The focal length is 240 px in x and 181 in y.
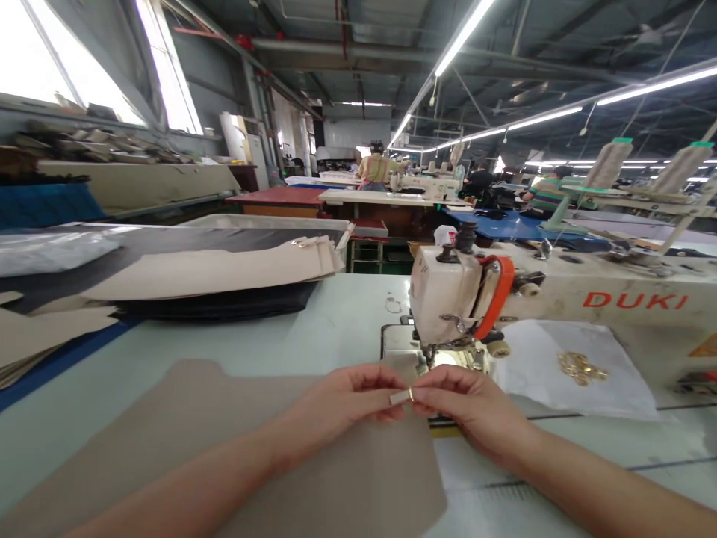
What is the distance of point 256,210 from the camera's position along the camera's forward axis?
185.7 centimetres

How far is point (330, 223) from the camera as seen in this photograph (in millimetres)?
1666

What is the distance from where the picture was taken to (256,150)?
580.0cm

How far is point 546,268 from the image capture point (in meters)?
0.179

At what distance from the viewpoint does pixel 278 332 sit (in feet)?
1.350

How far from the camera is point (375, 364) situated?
0.251 m

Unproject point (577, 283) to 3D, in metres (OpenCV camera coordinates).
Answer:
(0.190, 0.018, 0.173)

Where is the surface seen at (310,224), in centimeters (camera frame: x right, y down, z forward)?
(-29.9, -39.3, 169.9)

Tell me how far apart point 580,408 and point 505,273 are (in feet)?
0.855

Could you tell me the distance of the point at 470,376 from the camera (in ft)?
0.749

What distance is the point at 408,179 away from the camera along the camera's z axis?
1.936 meters

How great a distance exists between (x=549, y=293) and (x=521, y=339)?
0.223m

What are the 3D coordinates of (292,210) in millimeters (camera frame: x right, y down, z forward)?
(-446, -547, 1844)

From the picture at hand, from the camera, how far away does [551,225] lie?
1192 millimetres
